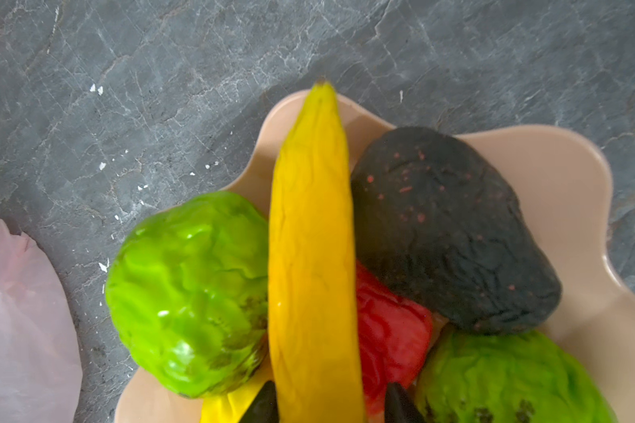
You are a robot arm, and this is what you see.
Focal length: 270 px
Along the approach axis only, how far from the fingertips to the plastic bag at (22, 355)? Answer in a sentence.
The approach-axis offset between the TCP and the plastic bag at (22, 355) is 7.0 cm.
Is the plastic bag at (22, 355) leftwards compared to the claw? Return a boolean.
true
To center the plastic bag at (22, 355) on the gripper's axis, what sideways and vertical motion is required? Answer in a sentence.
In the gripper's own frame, pointing the fingers straight at the plastic bag at (22, 355) calls for a shift of 22.1 cm left and 6.4 cm down.
